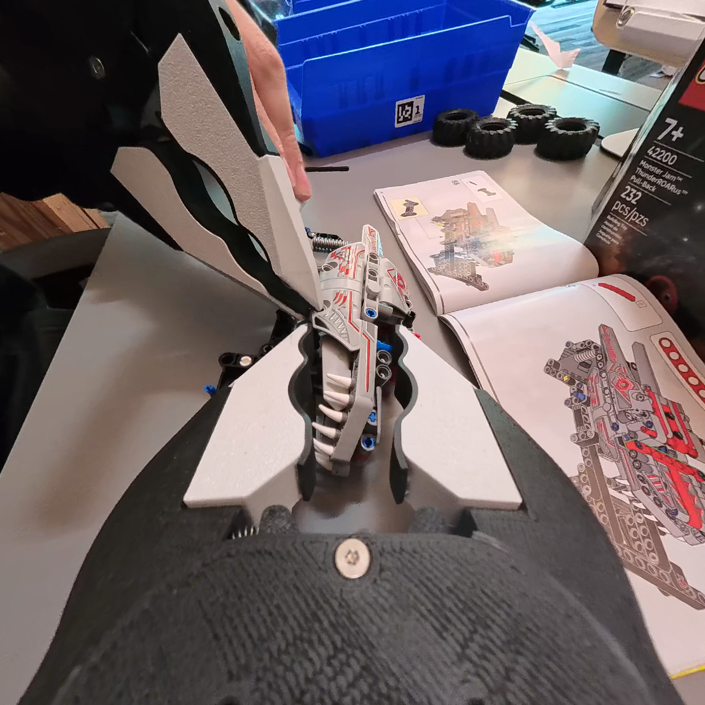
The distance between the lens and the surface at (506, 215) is 0.282m.
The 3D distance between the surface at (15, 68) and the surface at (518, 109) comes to 0.469m.
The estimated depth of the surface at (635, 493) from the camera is 0.144m.
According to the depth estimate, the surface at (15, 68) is 0.110m from the camera.
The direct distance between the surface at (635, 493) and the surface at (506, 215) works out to 0.242m.
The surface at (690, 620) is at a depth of 0.117m.
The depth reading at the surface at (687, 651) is 0.112m.
